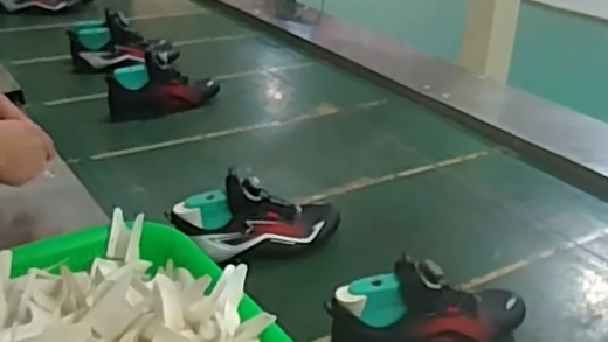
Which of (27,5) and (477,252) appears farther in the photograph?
(27,5)

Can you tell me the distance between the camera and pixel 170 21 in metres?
2.42

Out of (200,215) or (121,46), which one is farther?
(121,46)

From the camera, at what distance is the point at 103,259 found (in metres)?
0.77

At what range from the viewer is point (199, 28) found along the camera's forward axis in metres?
2.34

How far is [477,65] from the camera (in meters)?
1.86

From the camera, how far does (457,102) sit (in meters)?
1.78

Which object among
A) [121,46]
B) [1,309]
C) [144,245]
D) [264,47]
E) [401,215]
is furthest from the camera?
[264,47]

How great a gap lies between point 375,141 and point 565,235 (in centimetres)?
43.1

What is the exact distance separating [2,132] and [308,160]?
1.943ft

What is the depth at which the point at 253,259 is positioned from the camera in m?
0.99

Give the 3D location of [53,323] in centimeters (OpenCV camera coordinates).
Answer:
(-20.5, 12.5, 58.5)

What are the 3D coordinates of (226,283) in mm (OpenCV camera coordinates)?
(-73, 106, 675)

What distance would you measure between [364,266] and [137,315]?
0.49 metres

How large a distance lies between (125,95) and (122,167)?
0.25 m

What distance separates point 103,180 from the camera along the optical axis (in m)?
1.17

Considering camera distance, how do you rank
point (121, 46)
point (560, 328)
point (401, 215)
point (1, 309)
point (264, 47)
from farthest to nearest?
point (264, 47) → point (121, 46) → point (401, 215) → point (560, 328) → point (1, 309)

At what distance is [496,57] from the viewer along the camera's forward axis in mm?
1835

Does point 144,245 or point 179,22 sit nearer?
point 144,245

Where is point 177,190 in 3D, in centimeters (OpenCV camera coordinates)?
(-20.4, 3.2, 114.8)

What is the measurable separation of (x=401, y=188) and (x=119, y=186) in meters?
0.47

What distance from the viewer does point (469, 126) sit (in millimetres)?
1482

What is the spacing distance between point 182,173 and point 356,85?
0.66 m
